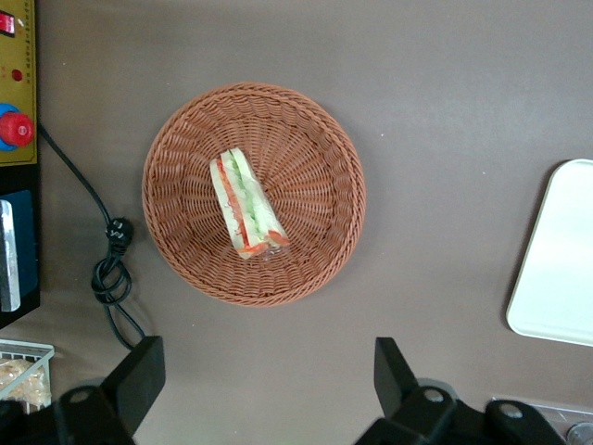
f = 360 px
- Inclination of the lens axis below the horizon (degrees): 77 degrees
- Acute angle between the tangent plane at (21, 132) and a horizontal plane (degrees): 79 degrees
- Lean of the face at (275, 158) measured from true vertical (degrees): 86 degrees
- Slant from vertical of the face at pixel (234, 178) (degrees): 48 degrees
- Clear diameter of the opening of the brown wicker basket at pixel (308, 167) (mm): 275 mm
